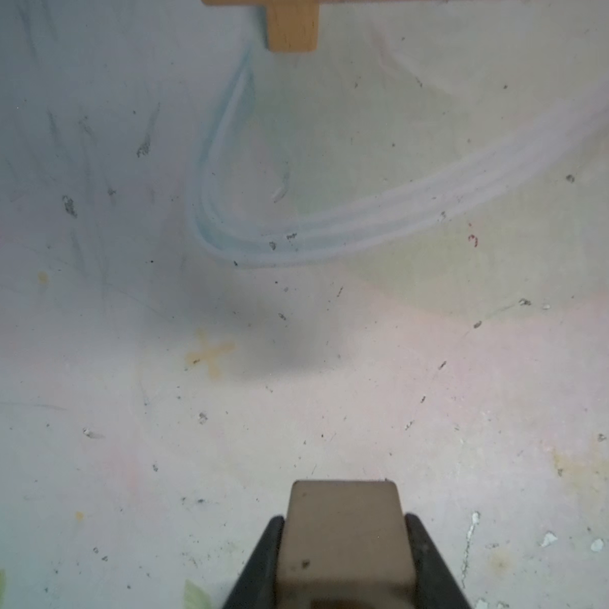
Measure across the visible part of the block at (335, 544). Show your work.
True size ≈ 3.0 cm
Edge pixels: (280, 544), (409, 544)
Size in pixels = 409 - 280 = 129 px
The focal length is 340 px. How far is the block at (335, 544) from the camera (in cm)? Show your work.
Depth = focal length × true size / size in pixels = 340 × 3.0 / 129 = 7.9 cm
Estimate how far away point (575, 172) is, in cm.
13.6
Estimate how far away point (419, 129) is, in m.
0.136
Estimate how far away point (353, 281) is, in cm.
15.0
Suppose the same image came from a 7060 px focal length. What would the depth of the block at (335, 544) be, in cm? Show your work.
Depth = focal length × true size / size in pixels = 7060 × 3.0 / 129 = 164.2 cm
